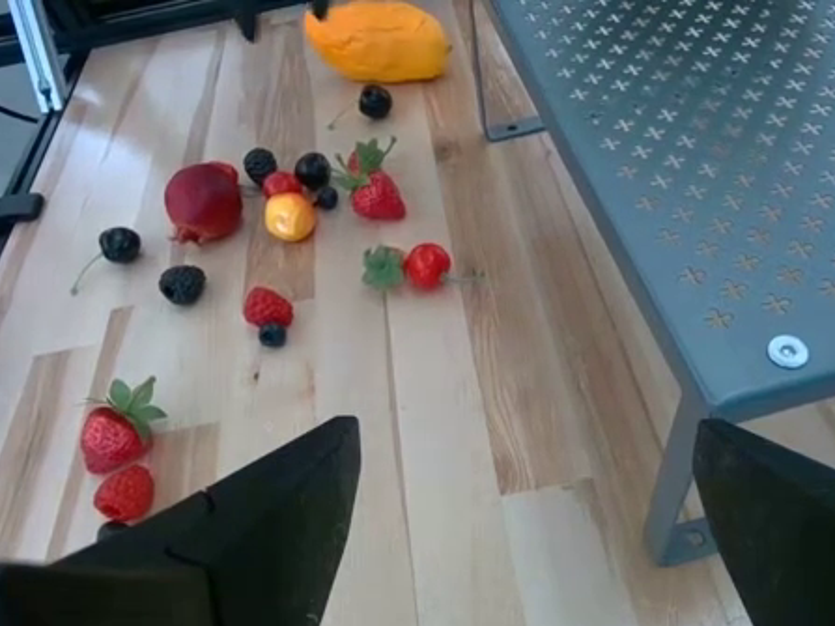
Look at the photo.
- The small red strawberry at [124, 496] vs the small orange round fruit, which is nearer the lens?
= small red strawberry
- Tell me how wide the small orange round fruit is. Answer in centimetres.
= 3.0
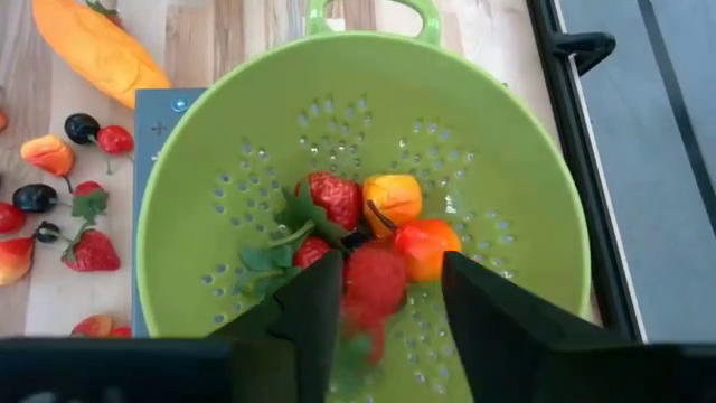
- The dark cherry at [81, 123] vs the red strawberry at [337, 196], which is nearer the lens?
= red strawberry
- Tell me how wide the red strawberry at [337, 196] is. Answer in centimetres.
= 1.6
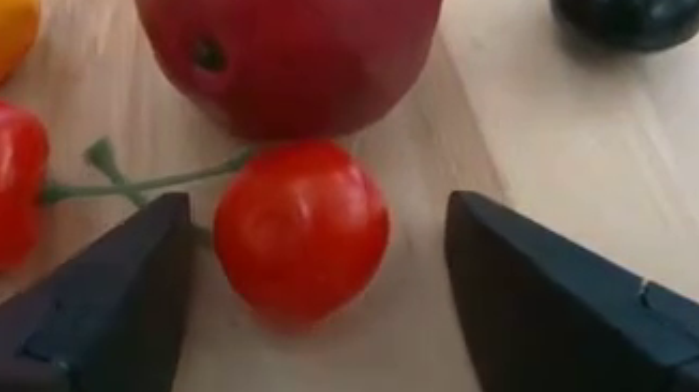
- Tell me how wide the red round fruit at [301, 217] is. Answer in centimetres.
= 2.5
